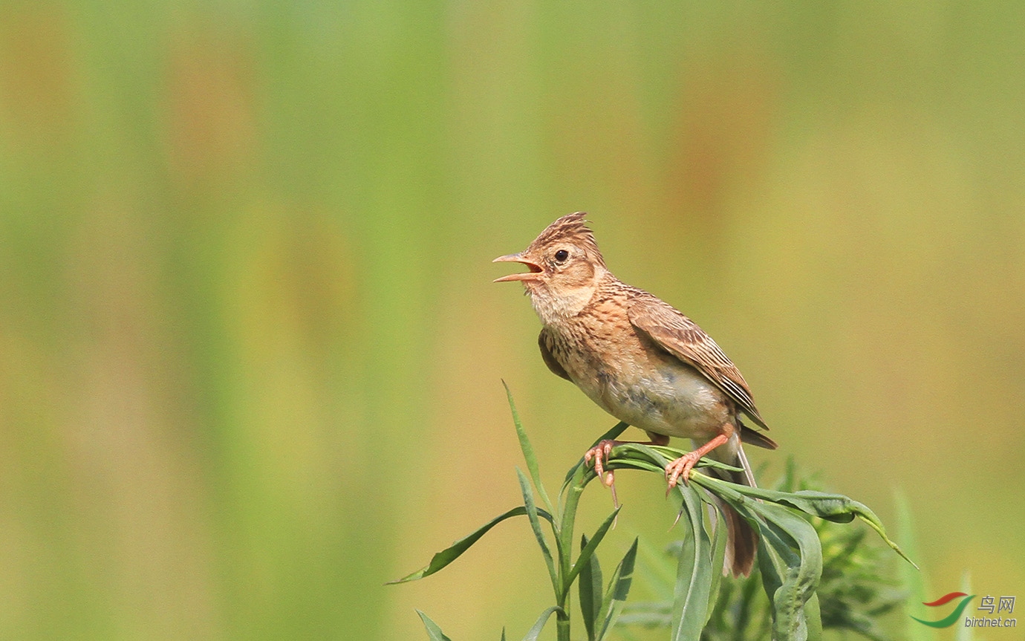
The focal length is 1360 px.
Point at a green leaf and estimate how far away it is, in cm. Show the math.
Pixel: (825, 509)
Edge pixels: (735, 484), (917, 566)
Apparent span = √((917 - 735)² + (566 - 484)²) = 200 px
Real span ≈ 8.1 cm
Depth = focal length × real span / apparent span = 1360 × 8.1 / 200 = 55.1 cm
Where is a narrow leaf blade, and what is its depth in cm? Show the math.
Pixel: (464, 544)
Edge pixels: (386, 584), (542, 509)
Apparent span = √((542 - 386)² + (584 - 509)²) = 173 px
Real span ≈ 7.2 cm
Depth = focal length × real span / apparent span = 1360 × 7.2 / 173 = 56.6 cm
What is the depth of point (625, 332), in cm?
83.0
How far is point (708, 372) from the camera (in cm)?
81.1
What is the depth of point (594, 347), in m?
0.819
